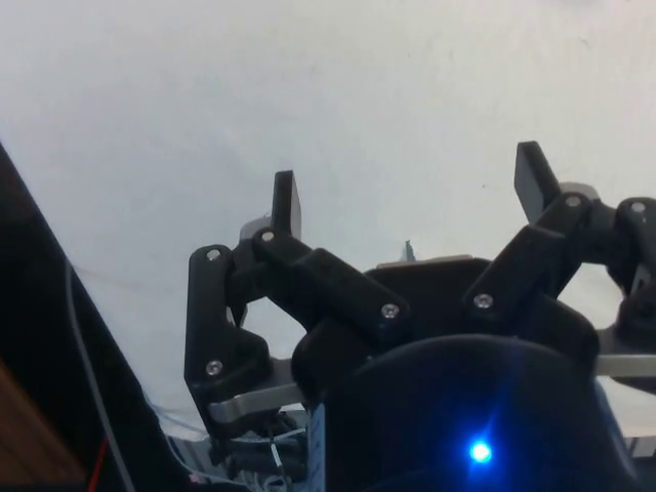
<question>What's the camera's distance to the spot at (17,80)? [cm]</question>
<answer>55.6</answer>
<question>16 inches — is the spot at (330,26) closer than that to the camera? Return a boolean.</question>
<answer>false</answer>
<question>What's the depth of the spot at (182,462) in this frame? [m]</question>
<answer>1.051</answer>
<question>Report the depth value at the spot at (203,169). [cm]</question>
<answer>62.0</answer>
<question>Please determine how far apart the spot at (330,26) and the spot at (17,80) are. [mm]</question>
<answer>281</answer>
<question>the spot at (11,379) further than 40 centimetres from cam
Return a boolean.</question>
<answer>true</answer>
